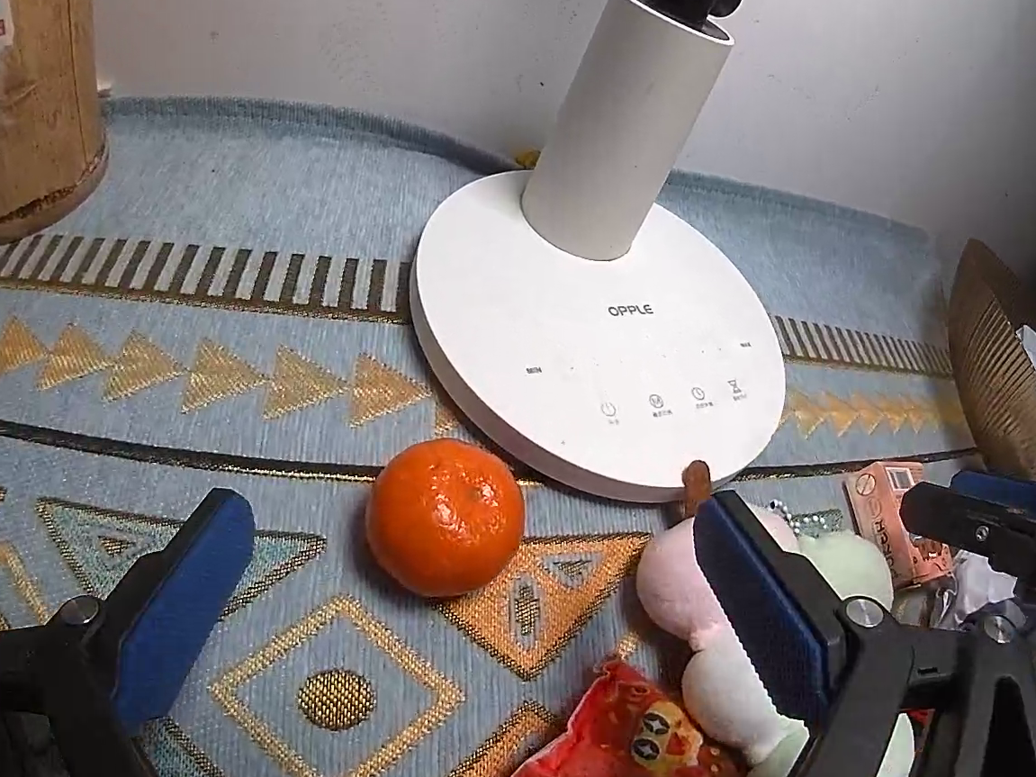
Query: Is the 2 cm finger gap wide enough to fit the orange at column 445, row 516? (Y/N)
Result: N.
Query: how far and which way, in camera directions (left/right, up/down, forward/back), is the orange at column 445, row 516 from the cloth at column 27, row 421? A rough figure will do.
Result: Right by 13 cm; down by 1 cm; back by 1 cm.
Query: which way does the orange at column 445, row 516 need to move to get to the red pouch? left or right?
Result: Right.
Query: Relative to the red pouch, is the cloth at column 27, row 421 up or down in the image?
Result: Up.
